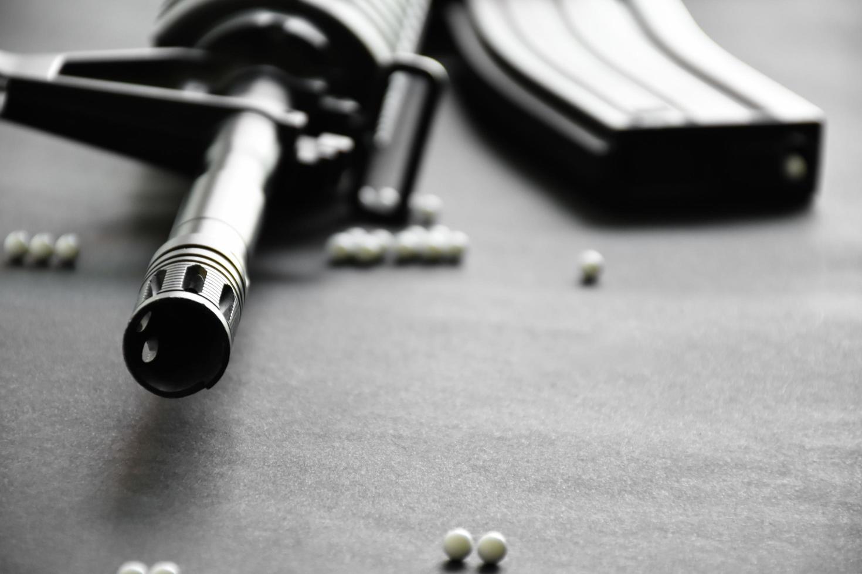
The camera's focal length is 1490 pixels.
**How wide does the hand have to open to take the black gun barrel @ <205, 259>? (Unit: inches)**
about 0.8 inches

**Give the depth of the black gun barrel @ <205, 259> relative to the camera. (Unit: inches)**
about 13.2 inches

